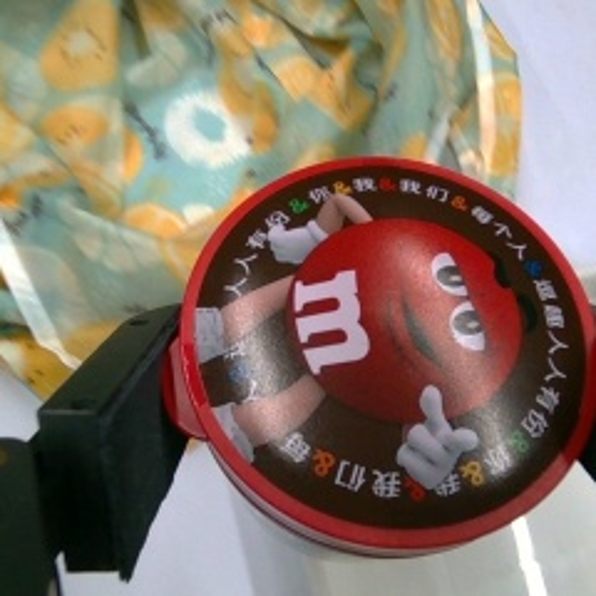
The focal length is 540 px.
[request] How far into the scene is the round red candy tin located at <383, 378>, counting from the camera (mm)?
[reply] Its depth is about 80 millimeters.
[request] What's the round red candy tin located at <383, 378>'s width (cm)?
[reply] It measures about 6.4 centimeters.
